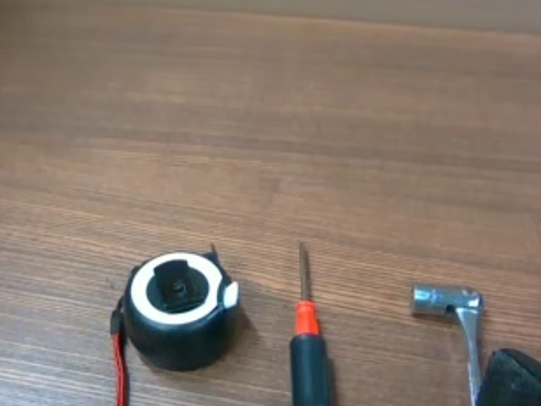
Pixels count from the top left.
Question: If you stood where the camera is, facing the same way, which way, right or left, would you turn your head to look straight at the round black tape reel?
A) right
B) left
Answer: B

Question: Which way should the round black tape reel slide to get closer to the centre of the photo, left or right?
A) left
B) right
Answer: B

